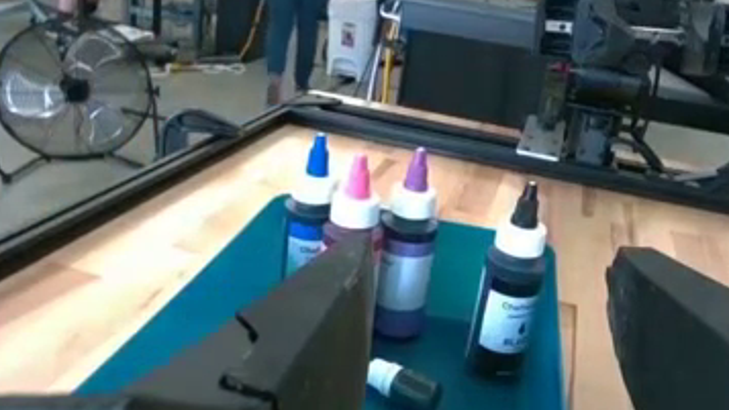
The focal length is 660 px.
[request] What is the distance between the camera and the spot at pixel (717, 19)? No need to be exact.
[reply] Depth: 55cm.
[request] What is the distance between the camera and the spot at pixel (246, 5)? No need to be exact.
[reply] Depth: 367cm.
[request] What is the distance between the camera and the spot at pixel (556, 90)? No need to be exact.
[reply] Depth: 70cm.
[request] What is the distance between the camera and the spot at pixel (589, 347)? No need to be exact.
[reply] Depth: 43cm.
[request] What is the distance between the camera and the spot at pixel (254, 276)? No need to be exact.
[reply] Depth: 40cm.
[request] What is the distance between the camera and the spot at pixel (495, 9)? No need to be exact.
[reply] Depth: 100cm.
